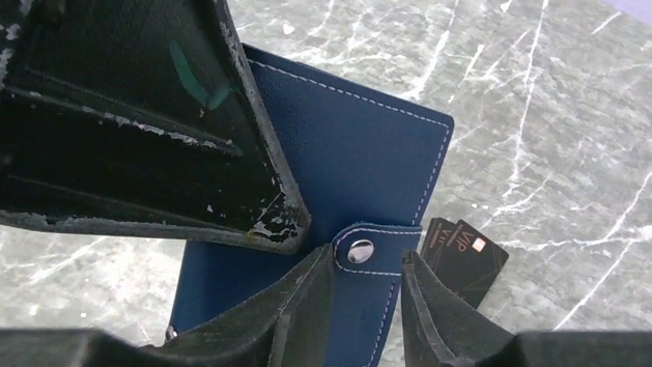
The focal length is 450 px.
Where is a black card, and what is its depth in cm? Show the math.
Location: (472, 258)
Edges: (443, 246), (494, 281)
Size in pixels = √((494 - 443)² + (281 - 246)²) = 62 px
Actual size ≈ 5.3 cm
Depth = focal length × actual size / size in pixels = 450 × 5.3 / 62 = 38.5 cm
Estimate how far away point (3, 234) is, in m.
0.341
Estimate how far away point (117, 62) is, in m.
0.091
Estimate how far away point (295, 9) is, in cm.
47.1
